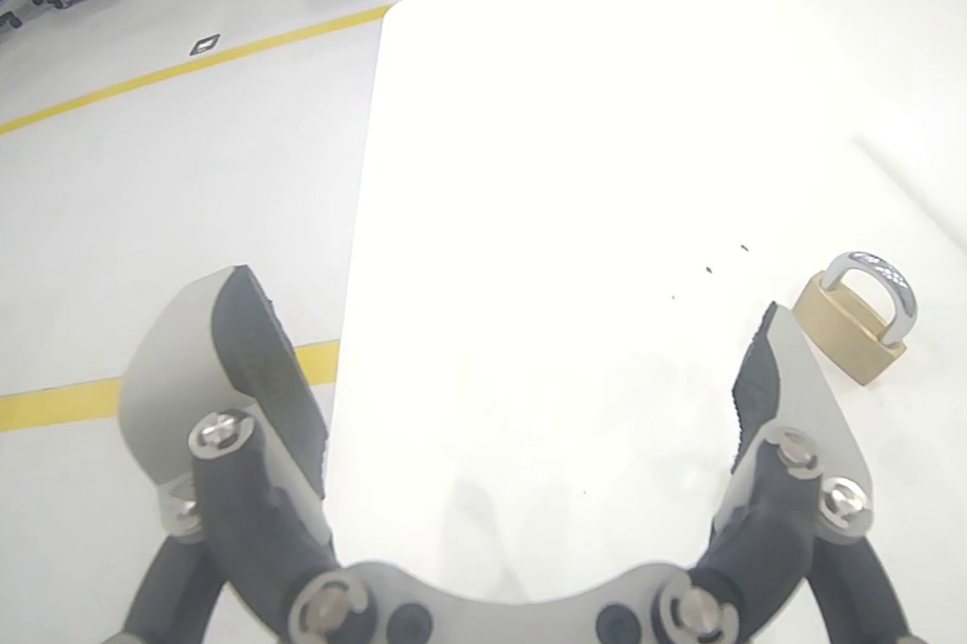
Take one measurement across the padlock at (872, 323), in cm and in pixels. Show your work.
Physical size ≈ 4.4 cm
Endpoints: (823, 271), (901, 355)
Size in the image = √((901 - 823)² + (355 - 271)²) = 115 px
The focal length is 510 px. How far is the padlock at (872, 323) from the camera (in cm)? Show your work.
Depth = focal length · physical size / size in the image = 510 · 4.4 / 115 = 19.5 cm
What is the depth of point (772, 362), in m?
0.104
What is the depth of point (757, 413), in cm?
10.2
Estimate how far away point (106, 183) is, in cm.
167.3
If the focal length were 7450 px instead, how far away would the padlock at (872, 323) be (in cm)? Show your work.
Depth = focal length · physical size / size in the image = 7450 · 4.4 / 115 = 285.0 cm
